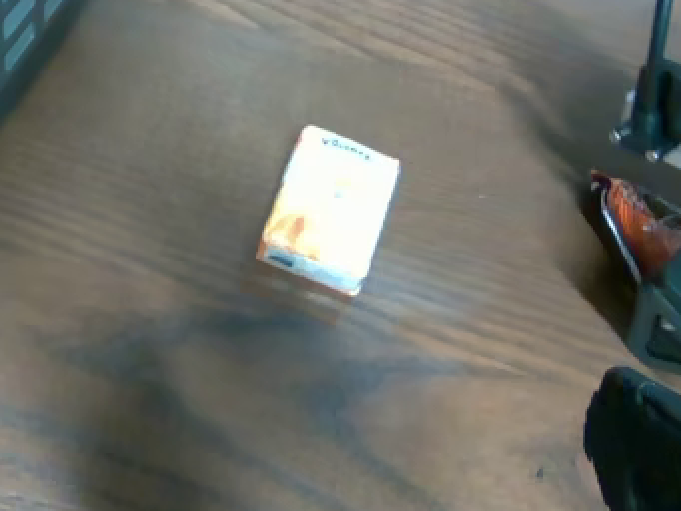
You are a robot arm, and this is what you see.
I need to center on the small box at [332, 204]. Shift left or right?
Right.

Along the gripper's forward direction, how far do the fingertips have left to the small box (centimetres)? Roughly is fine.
20 cm.

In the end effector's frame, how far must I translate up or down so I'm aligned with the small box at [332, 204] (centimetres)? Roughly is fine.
Down 8 cm.

